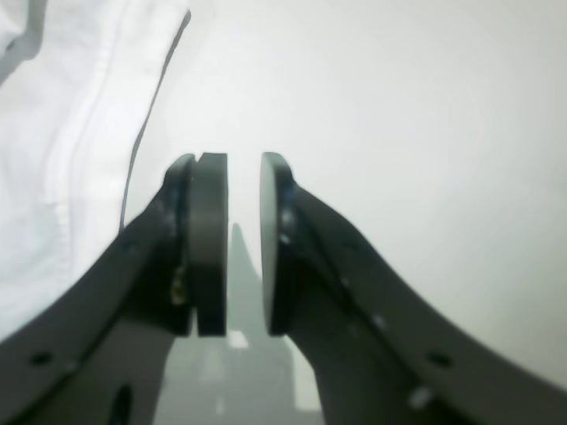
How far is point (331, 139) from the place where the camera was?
0.188 metres

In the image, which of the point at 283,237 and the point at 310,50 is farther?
the point at 310,50

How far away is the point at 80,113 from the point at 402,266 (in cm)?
15.2

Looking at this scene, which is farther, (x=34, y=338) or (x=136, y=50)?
(x=136, y=50)

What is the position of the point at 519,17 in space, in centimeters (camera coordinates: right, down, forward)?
(11.1, -9.2, 20.5)

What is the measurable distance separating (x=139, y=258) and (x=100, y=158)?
0.101 m

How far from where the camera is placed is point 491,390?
52 mm

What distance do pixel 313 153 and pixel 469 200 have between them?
0.078 metres

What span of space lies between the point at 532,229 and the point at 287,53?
0.144 metres

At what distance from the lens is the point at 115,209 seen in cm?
16.0

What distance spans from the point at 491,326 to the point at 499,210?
0.181 ft

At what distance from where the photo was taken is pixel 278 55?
7.13 inches

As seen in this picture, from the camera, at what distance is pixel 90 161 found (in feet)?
0.533

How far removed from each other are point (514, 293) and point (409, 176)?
0.259 ft

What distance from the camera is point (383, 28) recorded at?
19.1 cm

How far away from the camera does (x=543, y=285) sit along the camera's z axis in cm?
21.4

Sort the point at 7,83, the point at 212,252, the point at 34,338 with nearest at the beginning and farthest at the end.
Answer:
the point at 34,338 → the point at 212,252 → the point at 7,83

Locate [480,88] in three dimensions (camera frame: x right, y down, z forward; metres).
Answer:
(0.092, -0.058, 0.202)

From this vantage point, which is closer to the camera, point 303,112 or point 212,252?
point 212,252

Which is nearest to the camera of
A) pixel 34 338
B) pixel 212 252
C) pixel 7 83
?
pixel 34 338

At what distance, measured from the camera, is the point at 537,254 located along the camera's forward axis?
212 millimetres

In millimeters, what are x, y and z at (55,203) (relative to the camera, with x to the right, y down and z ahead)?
(-85, -3, 155)

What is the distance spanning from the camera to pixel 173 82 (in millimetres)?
172
